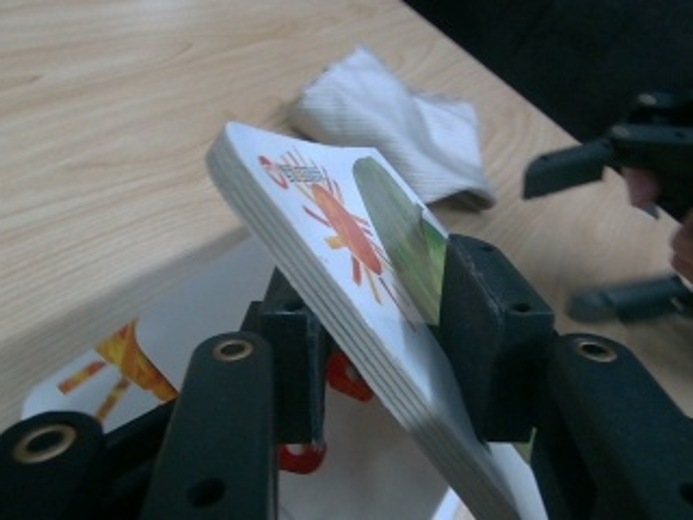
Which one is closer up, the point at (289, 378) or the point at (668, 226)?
The point at (289, 378).
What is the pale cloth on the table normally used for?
Wiping or cleaning
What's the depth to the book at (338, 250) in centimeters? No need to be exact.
About 9 centimeters.
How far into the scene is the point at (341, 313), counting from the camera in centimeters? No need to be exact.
About 8 centimeters.
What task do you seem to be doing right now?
Picking up or moving a book
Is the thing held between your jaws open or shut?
It is shut.
